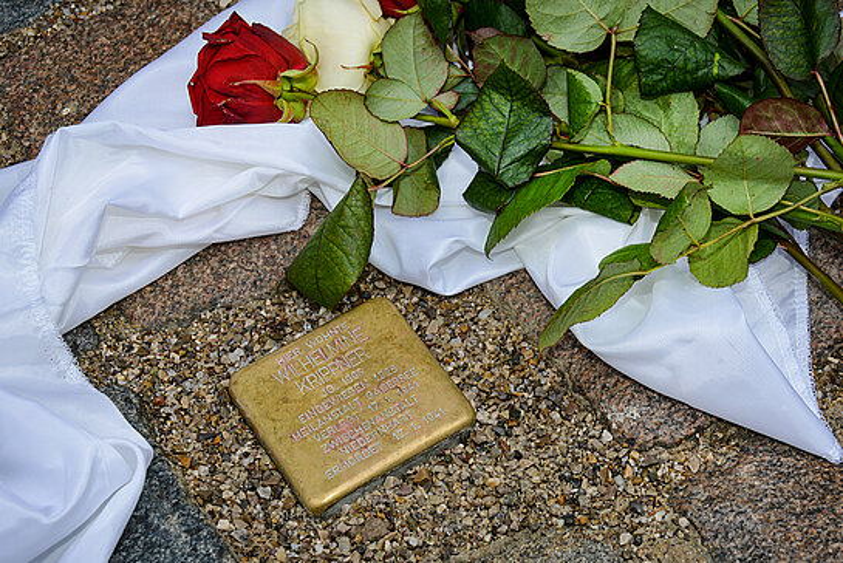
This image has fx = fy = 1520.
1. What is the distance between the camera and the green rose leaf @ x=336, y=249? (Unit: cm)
about 79.1 cm
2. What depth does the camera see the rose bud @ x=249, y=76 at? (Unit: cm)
about 78.2 cm
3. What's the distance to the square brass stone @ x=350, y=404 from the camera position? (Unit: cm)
about 79.5 cm
